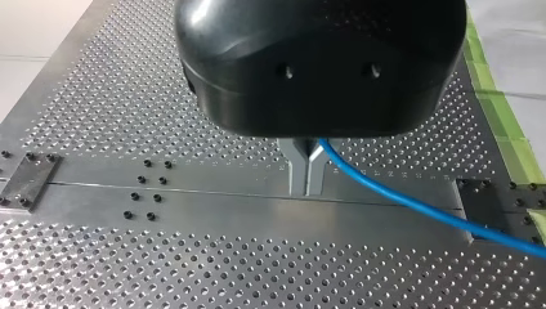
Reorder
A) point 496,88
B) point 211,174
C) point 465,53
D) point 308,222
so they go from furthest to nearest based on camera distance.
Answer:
point 465,53 → point 496,88 → point 211,174 → point 308,222

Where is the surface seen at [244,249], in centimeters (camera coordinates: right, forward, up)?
(-4.2, 49.2, -10.4)

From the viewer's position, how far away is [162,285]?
45.6 centimetres

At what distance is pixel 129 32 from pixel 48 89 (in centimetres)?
20.9

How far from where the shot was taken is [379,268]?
0.48 meters

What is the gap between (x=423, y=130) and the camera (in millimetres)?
634

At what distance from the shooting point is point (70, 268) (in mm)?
467

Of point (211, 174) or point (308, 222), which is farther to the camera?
point (211, 174)

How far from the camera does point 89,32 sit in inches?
31.50

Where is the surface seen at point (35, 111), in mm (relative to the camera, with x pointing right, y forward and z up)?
(-396, 643, 91)

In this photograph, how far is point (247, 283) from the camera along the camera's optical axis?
46.1cm

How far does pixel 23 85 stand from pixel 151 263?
1.471 ft

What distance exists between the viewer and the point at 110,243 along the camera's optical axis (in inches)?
19.34

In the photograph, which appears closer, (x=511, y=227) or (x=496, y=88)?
(x=511, y=227)

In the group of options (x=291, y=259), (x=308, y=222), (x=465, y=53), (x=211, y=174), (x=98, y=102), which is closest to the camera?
(x=291, y=259)

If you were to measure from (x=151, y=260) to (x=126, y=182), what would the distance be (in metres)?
0.13

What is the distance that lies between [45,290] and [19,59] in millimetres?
506

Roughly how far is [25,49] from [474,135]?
0.84 metres

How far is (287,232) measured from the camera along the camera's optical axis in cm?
50.5

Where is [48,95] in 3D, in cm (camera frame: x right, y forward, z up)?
(-39.1, 67.0, 12.1)

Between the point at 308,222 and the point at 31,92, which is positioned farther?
the point at 31,92

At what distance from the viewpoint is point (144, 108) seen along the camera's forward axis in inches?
25.76

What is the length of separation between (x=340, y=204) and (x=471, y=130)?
271mm
